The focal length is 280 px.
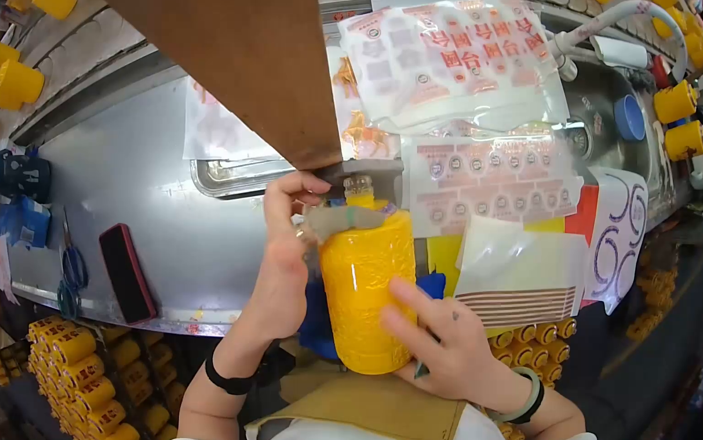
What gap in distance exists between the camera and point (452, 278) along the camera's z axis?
13.93 inches

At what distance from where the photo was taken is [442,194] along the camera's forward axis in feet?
1.149

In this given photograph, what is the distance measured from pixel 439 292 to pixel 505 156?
21.0 cm

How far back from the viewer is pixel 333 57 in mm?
347

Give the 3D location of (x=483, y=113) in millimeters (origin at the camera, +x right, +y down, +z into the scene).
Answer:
(192, -146, 348)

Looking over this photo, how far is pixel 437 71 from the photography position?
0.334 meters

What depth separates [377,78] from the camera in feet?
1.119

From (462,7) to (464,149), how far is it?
0.237m

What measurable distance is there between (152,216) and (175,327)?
18.2cm

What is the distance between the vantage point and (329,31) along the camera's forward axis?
0.346 m

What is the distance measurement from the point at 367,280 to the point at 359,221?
0.159 ft

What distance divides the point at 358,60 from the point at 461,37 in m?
0.170

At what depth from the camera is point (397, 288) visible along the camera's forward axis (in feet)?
0.711

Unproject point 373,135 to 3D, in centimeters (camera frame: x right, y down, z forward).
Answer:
(3.0, -10.9, 35.3)

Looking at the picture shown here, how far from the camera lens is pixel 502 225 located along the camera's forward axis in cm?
33.5

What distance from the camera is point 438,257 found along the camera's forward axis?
0.358 metres

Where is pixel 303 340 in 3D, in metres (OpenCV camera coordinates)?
(-0.059, 0.156, 0.335)

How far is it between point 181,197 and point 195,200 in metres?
0.025
